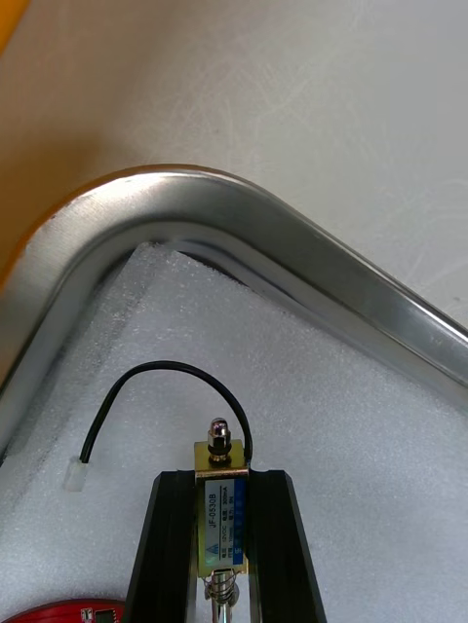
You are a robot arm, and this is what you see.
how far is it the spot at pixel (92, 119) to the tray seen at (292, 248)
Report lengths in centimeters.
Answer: 6.4 centimeters
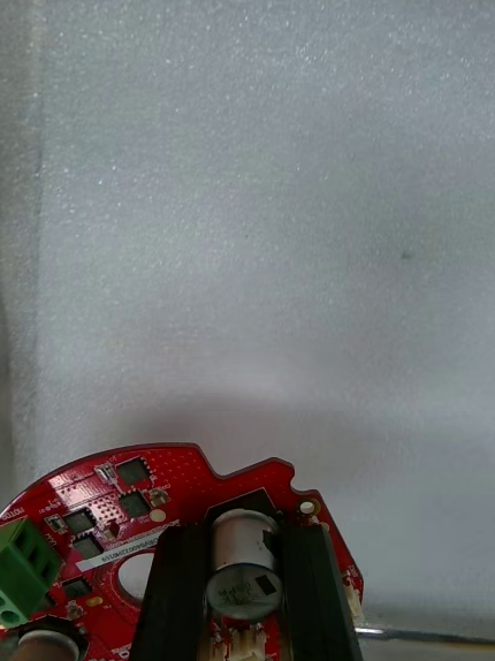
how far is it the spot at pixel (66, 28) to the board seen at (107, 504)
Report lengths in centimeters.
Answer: 10.6 centimeters
